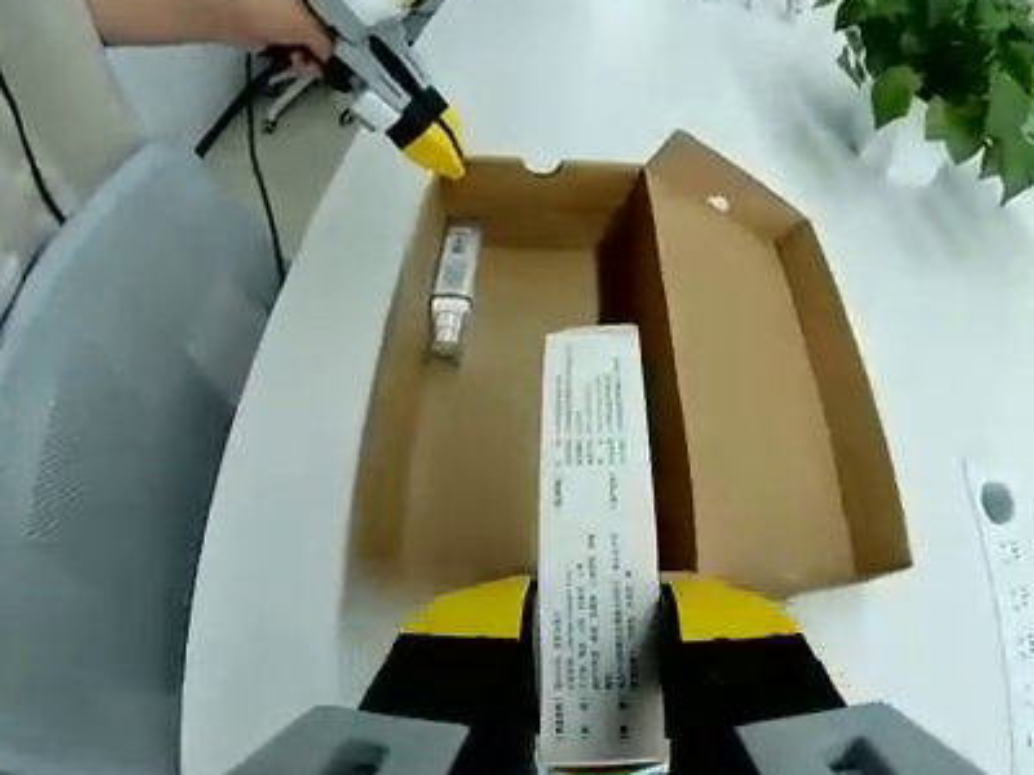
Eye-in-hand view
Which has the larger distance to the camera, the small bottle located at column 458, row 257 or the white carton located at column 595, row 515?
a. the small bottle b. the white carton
a.
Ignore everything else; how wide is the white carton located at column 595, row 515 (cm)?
2.5 centimetres.
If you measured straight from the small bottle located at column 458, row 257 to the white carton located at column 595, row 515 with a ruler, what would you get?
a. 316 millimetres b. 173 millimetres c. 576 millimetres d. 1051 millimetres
a.
